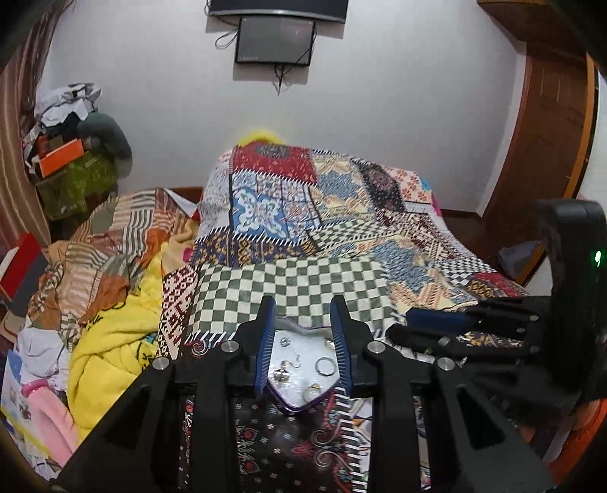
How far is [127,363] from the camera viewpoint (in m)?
0.222

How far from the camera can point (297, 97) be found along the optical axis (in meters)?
1.131

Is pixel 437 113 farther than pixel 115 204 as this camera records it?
Yes

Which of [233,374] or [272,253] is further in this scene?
[272,253]

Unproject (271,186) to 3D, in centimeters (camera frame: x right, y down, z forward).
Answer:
(-8.1, -14.2, 55.6)

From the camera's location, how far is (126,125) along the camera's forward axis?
38.42 inches

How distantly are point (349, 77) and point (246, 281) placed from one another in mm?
1333

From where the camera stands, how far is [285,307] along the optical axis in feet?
0.901

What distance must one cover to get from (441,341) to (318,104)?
4.490 feet

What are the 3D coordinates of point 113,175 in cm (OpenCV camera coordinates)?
(-124.7, -45.0, 108.9)

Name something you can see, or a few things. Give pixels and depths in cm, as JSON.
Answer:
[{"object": "heart-shaped tray", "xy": [304, 404], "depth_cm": 16.5}, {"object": "patterned bedspread", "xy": [334, 212], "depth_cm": 55.4}]

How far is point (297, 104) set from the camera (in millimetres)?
1162

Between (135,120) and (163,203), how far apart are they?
81.9 centimetres

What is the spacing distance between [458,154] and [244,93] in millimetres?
1643

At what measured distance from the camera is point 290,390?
18.0 cm

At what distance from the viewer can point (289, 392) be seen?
17.7 centimetres

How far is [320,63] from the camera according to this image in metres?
1.010

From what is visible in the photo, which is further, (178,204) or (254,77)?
(254,77)
